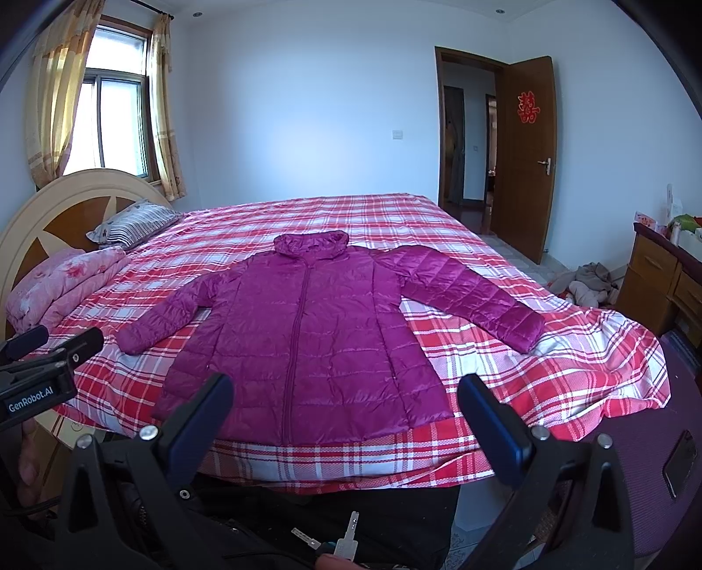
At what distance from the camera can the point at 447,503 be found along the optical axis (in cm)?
24.8

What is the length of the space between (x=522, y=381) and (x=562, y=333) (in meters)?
0.152

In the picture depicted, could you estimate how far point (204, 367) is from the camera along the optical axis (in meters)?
0.382

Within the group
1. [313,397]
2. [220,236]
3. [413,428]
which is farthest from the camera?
[220,236]

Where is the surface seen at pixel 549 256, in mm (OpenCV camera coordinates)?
(1871, -393, 1899)

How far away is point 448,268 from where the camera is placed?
529 mm

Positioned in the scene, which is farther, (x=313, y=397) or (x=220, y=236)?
(x=220, y=236)

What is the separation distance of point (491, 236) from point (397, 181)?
1.212 m

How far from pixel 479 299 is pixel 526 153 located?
237.5 centimetres

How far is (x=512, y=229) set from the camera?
7.590ft

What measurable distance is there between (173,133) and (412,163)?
2122 millimetres

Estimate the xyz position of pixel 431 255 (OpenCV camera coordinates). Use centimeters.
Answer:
(19.3, -9.7, 56.6)

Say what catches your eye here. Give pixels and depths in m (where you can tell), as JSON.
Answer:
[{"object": "magenta quilted jacket", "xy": [307, 338], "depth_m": 0.423}, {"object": "wooden dresser", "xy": [663, 281]}, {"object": "brown door", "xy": [527, 158], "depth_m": 1.797}, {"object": "red plaid bed", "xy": [439, 228], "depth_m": 0.921}]

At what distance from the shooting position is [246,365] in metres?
0.384

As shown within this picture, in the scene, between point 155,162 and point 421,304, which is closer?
point 421,304

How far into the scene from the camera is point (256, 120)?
1.970 meters

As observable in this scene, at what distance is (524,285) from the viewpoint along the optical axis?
504 millimetres

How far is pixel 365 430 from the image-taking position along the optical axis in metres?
0.289
